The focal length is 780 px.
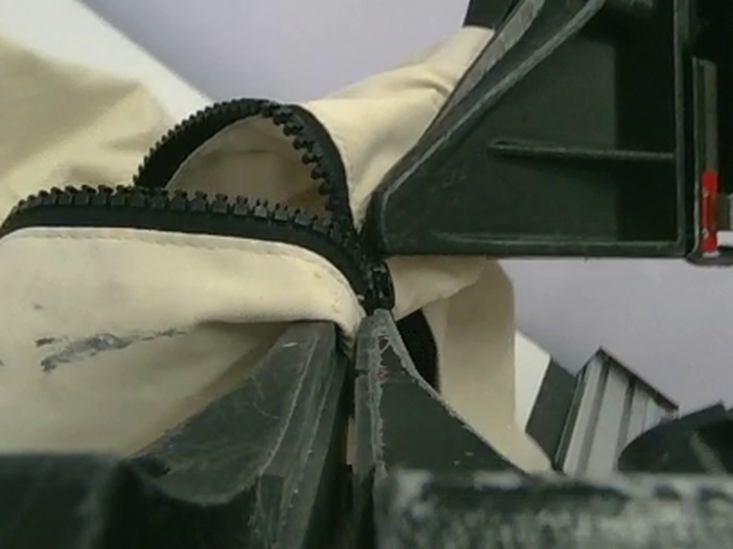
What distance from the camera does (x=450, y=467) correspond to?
0.250 feet

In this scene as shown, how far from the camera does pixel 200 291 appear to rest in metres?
0.132

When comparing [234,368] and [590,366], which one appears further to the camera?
[590,366]

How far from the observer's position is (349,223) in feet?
0.508

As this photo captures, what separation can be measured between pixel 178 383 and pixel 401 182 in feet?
0.195

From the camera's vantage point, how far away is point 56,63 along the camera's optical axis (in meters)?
0.433

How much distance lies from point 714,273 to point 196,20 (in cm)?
56.8

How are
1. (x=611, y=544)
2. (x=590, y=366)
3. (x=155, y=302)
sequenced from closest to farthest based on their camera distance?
(x=611, y=544) < (x=155, y=302) < (x=590, y=366)

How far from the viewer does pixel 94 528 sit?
0.115ft

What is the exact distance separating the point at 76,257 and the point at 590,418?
0.600 meters

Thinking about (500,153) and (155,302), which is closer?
(155,302)

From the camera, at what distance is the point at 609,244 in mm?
185

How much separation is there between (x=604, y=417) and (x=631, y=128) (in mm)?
536

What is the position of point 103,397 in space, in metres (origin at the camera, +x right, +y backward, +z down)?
(-0.046, -0.138, 0.021)

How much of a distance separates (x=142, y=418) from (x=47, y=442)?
1.7 cm

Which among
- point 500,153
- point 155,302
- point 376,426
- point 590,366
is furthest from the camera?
point 590,366

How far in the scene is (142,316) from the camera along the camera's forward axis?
5.23 inches

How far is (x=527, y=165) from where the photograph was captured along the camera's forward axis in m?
0.177

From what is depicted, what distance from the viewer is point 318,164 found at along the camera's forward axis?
0.495ft

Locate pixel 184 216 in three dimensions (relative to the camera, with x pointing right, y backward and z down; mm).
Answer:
(-31, -135, -10)

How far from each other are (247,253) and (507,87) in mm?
77

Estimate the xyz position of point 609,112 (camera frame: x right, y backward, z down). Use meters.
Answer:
(0.060, -0.189, -0.040)

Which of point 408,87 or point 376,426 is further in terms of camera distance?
point 408,87
